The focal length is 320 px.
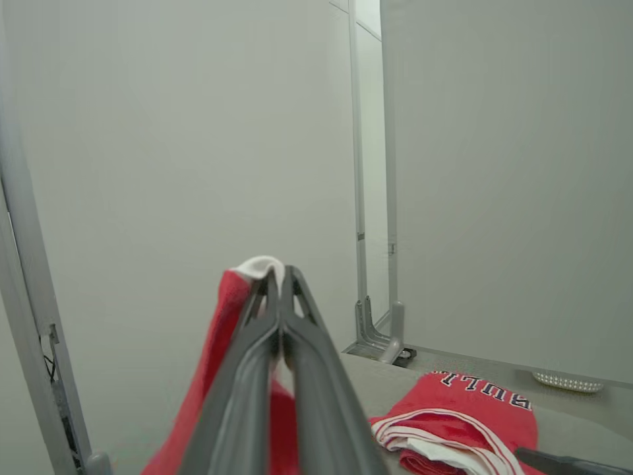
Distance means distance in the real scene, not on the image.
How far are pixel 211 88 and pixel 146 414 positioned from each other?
62.8 cm

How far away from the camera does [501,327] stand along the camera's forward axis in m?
0.871

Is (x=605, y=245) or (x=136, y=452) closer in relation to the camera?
(x=136, y=452)

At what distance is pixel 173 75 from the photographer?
54.6 cm

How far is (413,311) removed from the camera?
0.968 m

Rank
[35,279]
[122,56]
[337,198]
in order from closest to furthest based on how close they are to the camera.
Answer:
[35,279], [122,56], [337,198]

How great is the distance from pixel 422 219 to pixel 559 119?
0.354m

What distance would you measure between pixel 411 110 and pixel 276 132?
0.343m

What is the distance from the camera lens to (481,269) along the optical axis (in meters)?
0.860

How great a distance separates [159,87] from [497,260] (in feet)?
2.728

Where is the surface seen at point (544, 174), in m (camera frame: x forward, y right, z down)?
(0.724, 0.482, -0.134)

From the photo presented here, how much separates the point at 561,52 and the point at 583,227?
0.357 metres

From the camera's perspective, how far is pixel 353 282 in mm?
1103

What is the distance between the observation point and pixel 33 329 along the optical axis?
41.3cm

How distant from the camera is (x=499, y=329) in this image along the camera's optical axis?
87.3 cm

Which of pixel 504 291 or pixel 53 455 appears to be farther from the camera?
pixel 504 291

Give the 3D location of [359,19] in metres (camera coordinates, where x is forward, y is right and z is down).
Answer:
(0.974, 0.129, -0.658)

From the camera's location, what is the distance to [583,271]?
73.3 cm

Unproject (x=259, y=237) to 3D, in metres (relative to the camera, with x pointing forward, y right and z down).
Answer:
(0.749, -0.133, 0.000)

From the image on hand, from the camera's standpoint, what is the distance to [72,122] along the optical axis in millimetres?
431

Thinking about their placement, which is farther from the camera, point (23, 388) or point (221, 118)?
point (221, 118)

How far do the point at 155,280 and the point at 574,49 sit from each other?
35.76 inches

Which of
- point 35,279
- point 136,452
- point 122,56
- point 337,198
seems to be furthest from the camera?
point 337,198
